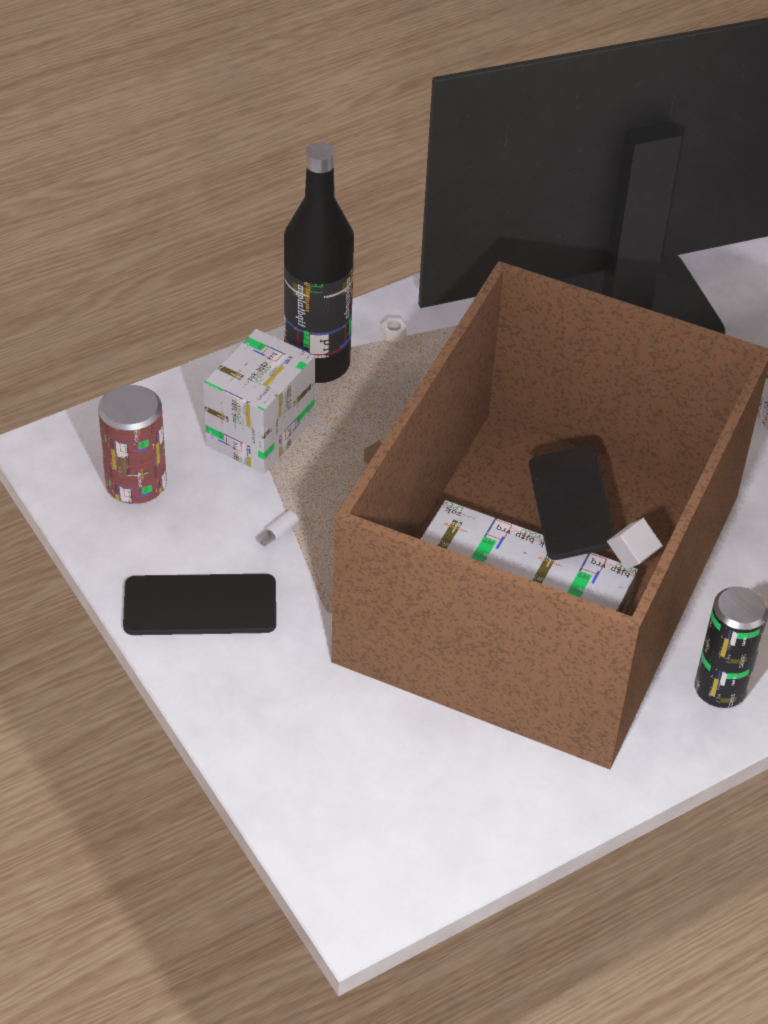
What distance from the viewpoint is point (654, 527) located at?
2.22 meters

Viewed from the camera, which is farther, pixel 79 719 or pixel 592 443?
pixel 79 719

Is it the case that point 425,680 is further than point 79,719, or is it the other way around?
point 79,719

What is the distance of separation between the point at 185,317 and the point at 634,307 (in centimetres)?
133.2

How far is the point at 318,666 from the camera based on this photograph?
6.844 feet

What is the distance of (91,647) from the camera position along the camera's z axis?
9.441ft

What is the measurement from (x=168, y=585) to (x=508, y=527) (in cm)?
35.5

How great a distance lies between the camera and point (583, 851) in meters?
1.95

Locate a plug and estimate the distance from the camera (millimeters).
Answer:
(278, 528), 2188 millimeters

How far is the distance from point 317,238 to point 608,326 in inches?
12.73

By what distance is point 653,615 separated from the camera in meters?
1.92

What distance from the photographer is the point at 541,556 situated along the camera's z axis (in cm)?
208.9

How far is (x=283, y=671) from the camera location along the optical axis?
6.825ft

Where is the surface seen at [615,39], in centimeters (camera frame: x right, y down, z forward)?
(43.2, -88.2, 387.3)

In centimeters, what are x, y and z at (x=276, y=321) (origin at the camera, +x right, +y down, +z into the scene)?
(-17.2, -30.6, 333.0)

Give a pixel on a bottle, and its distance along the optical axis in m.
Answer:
(319, 271), 2.229 m

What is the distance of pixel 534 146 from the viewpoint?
220.5cm

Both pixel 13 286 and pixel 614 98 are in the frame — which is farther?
pixel 13 286

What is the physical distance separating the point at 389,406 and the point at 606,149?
0.37 meters
